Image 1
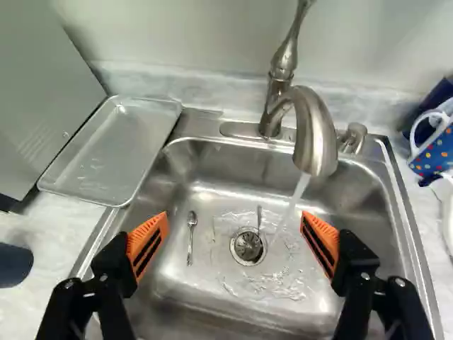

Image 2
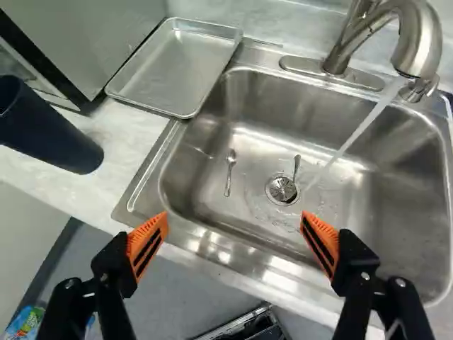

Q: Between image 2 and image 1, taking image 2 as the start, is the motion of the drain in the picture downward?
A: yes
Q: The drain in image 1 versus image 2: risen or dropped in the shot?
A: dropped
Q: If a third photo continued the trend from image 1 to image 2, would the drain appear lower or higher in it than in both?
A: higher
